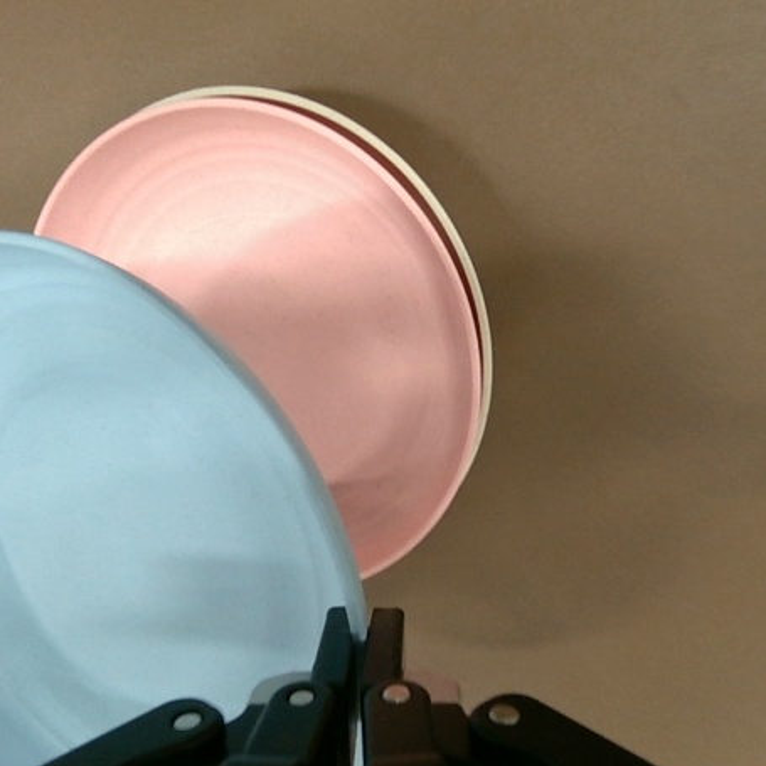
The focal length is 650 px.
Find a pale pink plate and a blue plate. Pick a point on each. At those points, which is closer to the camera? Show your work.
Pale pink plate: pixel (241, 206), depth ≈ 25.2 cm
Blue plate: pixel (106, 539), depth ≈ 19.7 cm
Comparison: 19.7 < 25.2
Closer: blue plate
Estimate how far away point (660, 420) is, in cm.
25.0
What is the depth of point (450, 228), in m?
0.229
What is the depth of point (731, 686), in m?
0.278
